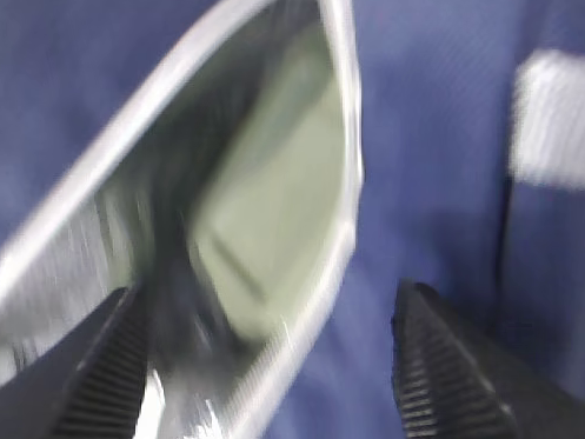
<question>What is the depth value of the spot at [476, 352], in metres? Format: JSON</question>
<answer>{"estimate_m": 0.090}</answer>
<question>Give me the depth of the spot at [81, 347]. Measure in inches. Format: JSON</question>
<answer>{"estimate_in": 3.5}</answer>
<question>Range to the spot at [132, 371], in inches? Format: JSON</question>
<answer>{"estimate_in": 4.2}</answer>
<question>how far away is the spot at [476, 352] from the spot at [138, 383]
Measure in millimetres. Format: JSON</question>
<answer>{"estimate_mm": 62}</answer>
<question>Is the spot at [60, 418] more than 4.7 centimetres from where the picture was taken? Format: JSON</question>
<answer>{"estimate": true}</answer>
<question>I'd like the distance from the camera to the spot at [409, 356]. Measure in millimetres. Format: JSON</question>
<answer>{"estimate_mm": 108}</answer>
